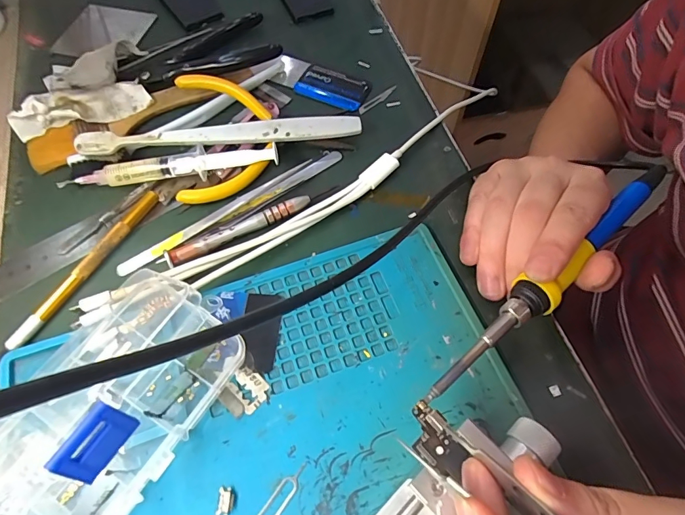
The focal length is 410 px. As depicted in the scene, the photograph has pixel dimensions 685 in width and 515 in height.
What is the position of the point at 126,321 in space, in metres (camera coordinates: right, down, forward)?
(-0.114, 0.034, 0.220)

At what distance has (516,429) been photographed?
188 millimetres

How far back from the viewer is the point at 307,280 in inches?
9.61

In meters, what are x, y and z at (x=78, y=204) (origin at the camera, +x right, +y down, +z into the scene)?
(-0.173, -0.035, 0.272)

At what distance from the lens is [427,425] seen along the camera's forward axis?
17.8cm

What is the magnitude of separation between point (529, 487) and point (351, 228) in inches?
6.61

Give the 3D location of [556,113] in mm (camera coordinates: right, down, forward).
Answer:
(203, -136, 392)

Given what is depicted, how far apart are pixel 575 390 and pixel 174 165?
267mm

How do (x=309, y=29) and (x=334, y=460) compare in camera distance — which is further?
(x=309, y=29)

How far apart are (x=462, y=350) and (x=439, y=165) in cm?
13.0

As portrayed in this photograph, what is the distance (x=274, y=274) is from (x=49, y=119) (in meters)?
0.199

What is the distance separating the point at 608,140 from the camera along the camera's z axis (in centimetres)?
37.2

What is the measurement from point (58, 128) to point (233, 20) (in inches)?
6.27

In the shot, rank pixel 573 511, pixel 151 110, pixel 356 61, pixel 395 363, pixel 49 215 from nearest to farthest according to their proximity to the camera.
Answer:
pixel 573 511, pixel 395 363, pixel 49 215, pixel 151 110, pixel 356 61

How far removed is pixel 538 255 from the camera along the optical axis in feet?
0.670

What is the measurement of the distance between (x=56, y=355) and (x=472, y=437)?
213 mm

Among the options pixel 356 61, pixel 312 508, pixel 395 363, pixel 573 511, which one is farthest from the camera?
pixel 356 61

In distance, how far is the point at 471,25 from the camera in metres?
0.722

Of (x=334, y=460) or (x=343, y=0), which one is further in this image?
(x=343, y=0)

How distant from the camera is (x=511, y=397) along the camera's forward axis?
8.29 inches

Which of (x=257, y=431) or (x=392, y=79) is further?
(x=392, y=79)

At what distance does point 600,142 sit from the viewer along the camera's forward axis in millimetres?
372

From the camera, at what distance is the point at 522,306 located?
0.201 metres
